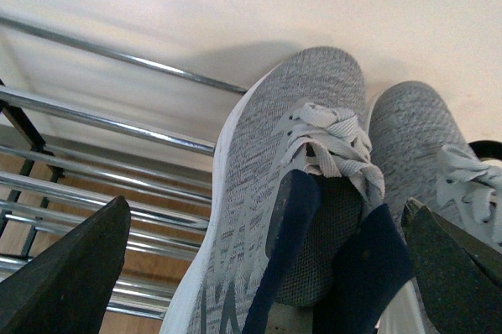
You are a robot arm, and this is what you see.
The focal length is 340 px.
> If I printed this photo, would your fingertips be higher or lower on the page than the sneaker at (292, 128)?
In the photo, the fingertips appear lower than the sneaker at (292, 128).
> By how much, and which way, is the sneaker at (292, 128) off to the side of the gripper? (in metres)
Roughly 0.023 metres to the right.
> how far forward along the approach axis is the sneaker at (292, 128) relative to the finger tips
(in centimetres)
8.0 centimetres along the approach axis.
